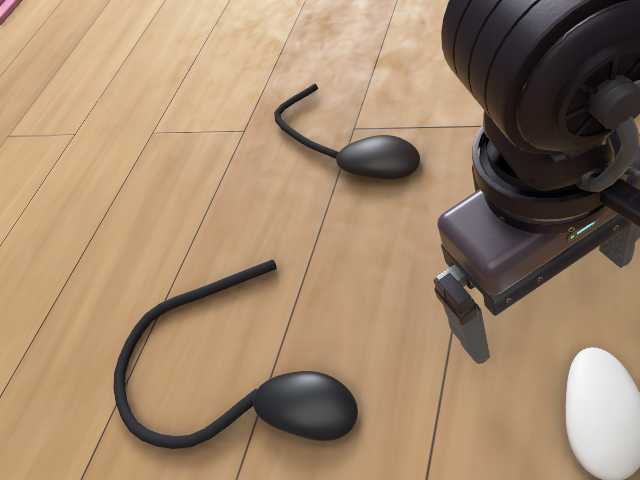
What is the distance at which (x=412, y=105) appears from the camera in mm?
576

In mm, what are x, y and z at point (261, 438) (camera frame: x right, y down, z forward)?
(-46, 156, 421)

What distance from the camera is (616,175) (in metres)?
0.212

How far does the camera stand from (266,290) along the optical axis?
500 millimetres

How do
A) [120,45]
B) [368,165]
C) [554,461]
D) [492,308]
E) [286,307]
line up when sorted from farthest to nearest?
1. [120,45]
2. [368,165]
3. [286,307]
4. [554,461]
5. [492,308]

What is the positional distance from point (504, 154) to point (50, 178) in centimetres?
64.5

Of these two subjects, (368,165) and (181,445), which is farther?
(368,165)

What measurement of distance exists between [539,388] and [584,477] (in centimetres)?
6.1

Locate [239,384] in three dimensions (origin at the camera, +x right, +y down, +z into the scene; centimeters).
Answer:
(-6.8, 12.2, 45.4)

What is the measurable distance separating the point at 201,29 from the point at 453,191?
514 millimetres

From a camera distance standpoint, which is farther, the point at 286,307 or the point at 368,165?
the point at 368,165

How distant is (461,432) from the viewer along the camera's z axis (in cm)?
37.7

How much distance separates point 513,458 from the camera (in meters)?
0.358

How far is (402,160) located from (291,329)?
0.627 ft

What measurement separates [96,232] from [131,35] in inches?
16.10

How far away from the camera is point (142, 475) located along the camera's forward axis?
43.5 centimetres

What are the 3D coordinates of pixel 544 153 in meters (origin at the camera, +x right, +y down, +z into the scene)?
(0.089, -0.034, 0.214)

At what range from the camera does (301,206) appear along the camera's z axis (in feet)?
1.787

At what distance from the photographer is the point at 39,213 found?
26.70 inches

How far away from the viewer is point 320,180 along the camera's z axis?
557 millimetres

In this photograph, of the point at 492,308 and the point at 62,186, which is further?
the point at 62,186

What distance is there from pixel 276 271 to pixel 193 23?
50.7 centimetres

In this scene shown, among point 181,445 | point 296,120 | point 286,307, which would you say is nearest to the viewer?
point 181,445
